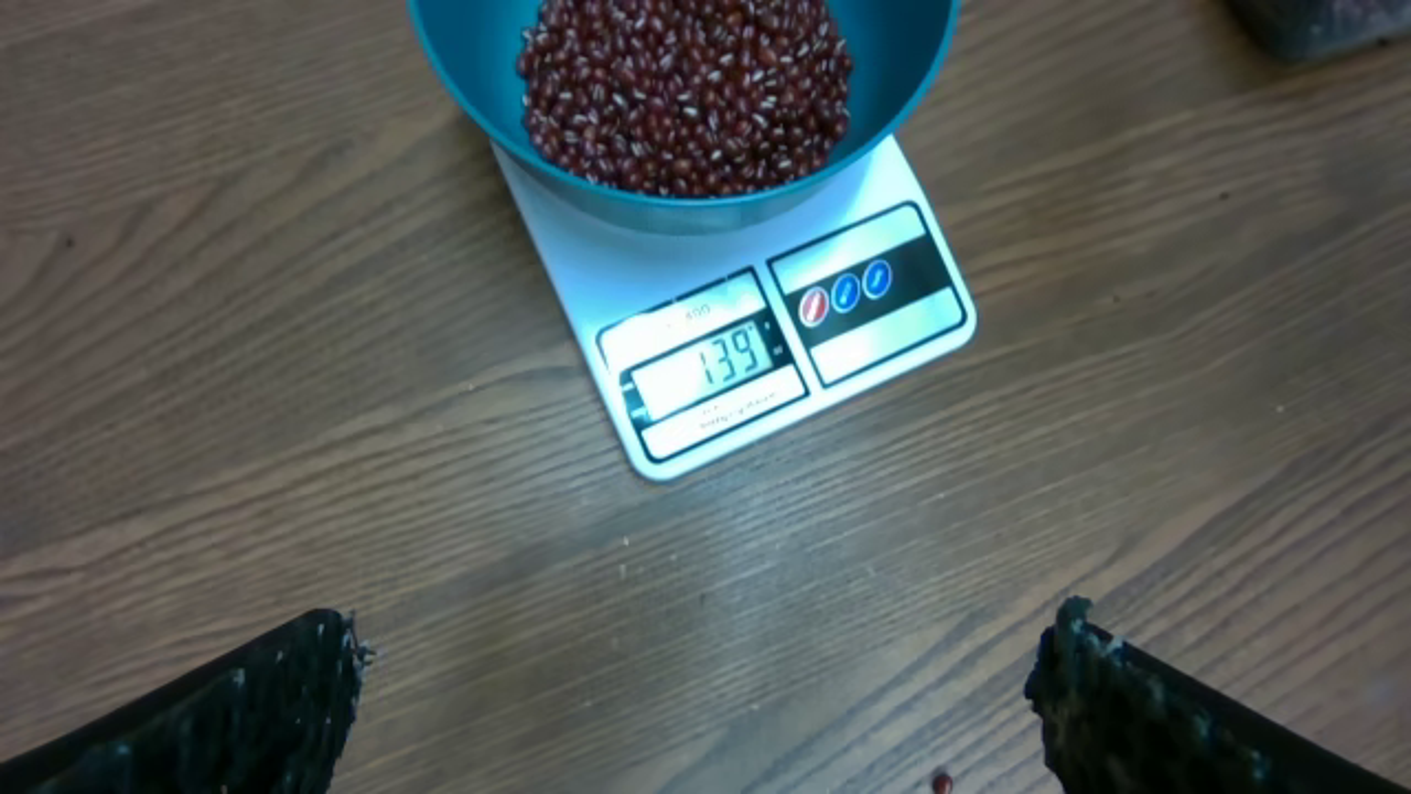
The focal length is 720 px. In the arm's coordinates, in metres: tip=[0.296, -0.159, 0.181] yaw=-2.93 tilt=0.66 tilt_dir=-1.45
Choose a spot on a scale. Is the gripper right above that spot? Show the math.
Scale: pixel (885, 351)
Spot straight below the gripper: (672, 583)
Offset right in the picture ≈ 0.083 m
Offset up in the picture ≈ 0.091 m
Picture right, in the arm's axes = (cos(yaw), sin(yaw)) = (cos(-2.93), sin(-2.93)) = (-0.978, -0.210)
Picture up, in the arm's axes = (-sin(yaw), cos(yaw)) = (0.210, -0.978)
Move = offset right × picture right + offset up × picture up = 0.083 × (-0.978, -0.210) + 0.091 × (0.210, -0.978) = (-0.062, -0.106) m
New position = tip + move = (0.296, -0.159) + (-0.062, -0.106) = (0.234, -0.265) m
Length of the move = √((-0.062)² + (-0.106)²) = 0.123 m
Lined up (within 0.02 m)? 0.123 ≥ 0.02, so no
